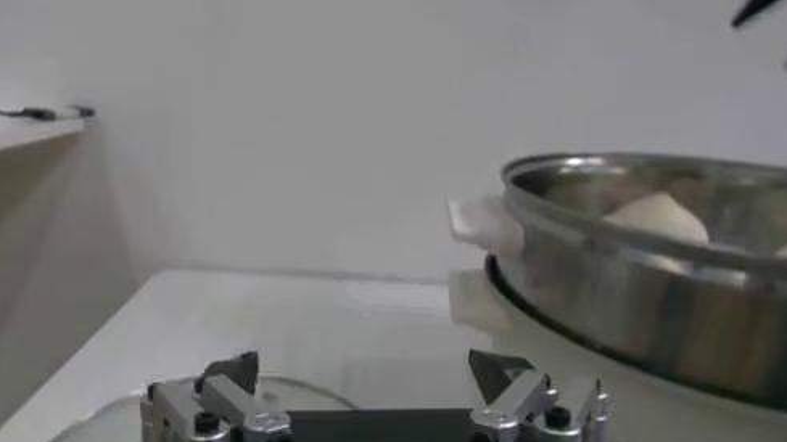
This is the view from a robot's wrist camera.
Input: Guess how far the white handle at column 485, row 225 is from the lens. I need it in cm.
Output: 34.6 cm.
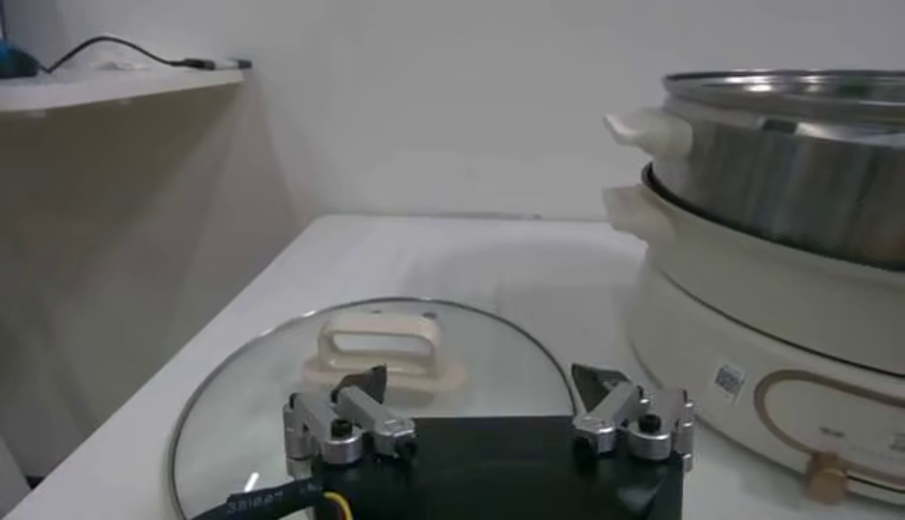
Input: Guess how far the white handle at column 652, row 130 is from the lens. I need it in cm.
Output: 29.5 cm.
